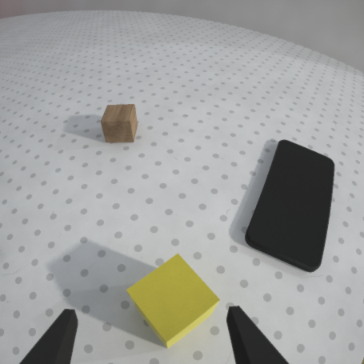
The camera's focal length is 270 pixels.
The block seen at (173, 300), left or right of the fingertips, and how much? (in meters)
Right 0.012 meters.

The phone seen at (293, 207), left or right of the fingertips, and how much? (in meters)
Right 0.126 meters.

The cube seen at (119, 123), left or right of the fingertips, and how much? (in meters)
Left 0.032 meters.

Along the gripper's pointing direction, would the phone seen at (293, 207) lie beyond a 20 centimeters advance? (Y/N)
N.

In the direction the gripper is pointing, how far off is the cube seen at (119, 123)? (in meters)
Approximately 0.212 meters.

